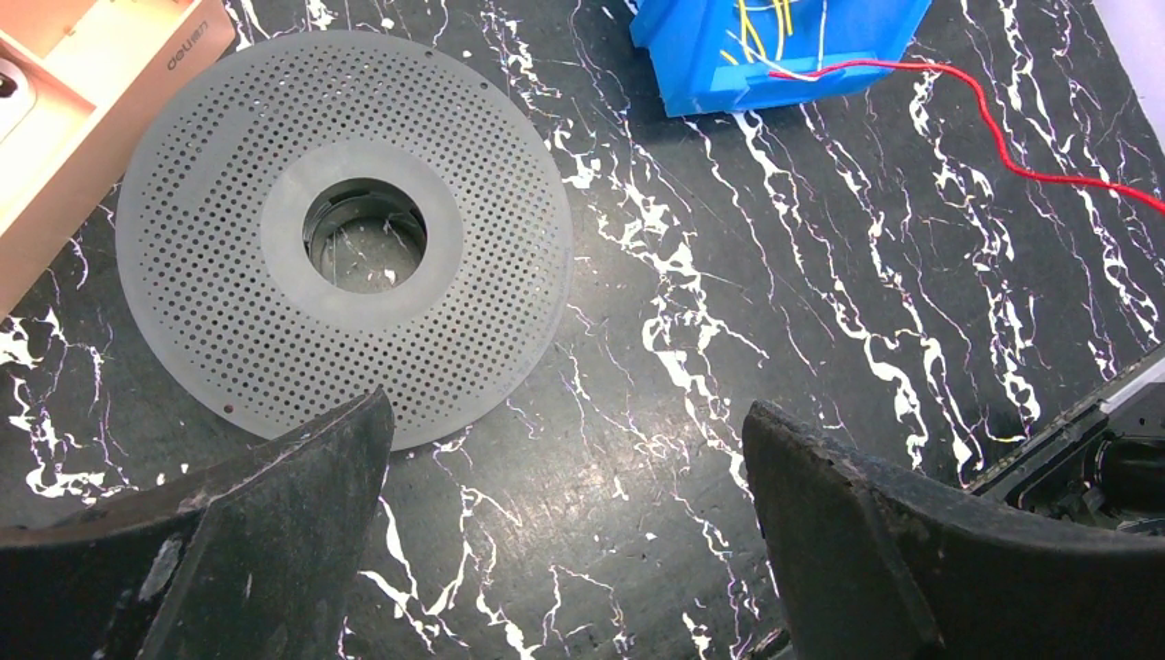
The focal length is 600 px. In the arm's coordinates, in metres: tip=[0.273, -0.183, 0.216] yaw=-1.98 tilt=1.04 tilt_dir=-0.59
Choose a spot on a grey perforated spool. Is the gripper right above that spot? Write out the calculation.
Grey perforated spool: at (326, 109)
Where the gripper would land: (482, 411)
Offset right in the picture ≈ -0.076 m
Offset up in the picture ≈ 0.138 m
Picture right, in the arm's axes = (cos(yaw), sin(yaw)) = (cos(-1.98), sin(-1.98)) = (-0.398, -0.917)
Picture up, in the arm's axes = (-sin(yaw), cos(yaw)) = (0.917, -0.398)
Move = offset right × picture right + offset up × picture up = -0.076 × (-0.398, -0.917) + 0.138 × (0.917, -0.398) = (0.157, 0.015) m
Target = tip + move = (0.273, -0.183) + (0.157, 0.015) = (0.430, -0.168) m
Distance to move = √(0.157² + 0.015²) = 0.158 m
Lined up (within 0.02 m)? 0.158 ≥ 0.02, so no
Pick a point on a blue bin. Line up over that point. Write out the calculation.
Blue bin: at (682, 28)
Where the gripper would land: (482, 411)
Offset right in the picture ≈ 0.111 m
Offset up in the picture ≈ 0.221 m
Picture right, in the arm's axes = (cos(yaw), sin(yaw)) = (cos(-1.98), sin(-1.98)) = (-0.398, -0.917)
Picture up, in the arm's axes = (-sin(yaw), cos(yaw)) = (0.917, -0.398)
Move = offset right × picture right + offset up × picture up = 0.111 × (-0.398, -0.917) + 0.221 × (0.917, -0.398) = (0.158, -0.190) m
Target = tip + move = (0.273, -0.183) + (0.158, -0.190) = (0.431, -0.373) m
Distance to move = √(0.158² + (-0.190)²) = 0.247 m
Lined up before the move (within 0.02 m)? 0.247 ≥ 0.02, so no
